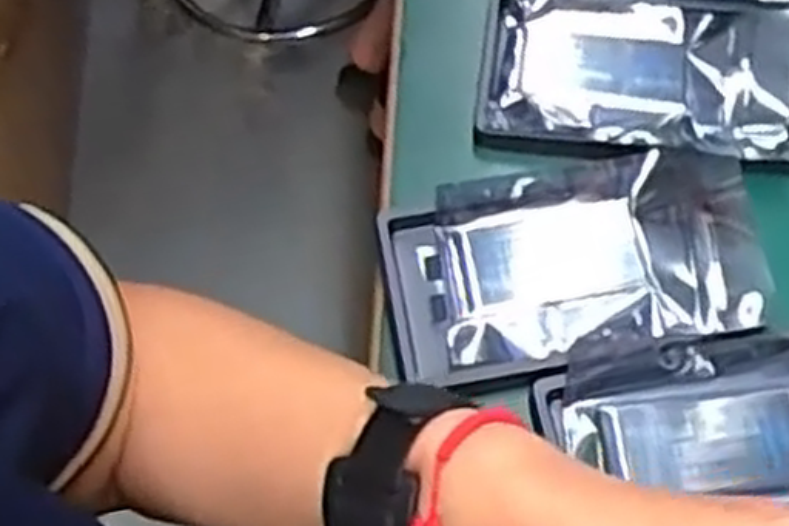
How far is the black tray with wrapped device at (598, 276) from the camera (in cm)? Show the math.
Endpoints: (386, 296), (755, 233)
Real size ≈ 17.1 cm
Size in pixels = sqrt((755 - 386)^2 + (296 - 233)^2) = 374 px
Focal length ≈ 1140 px
Depth = focal length * real size / size in pixels = 1140 * 17.1 / 374 = 52.1 cm
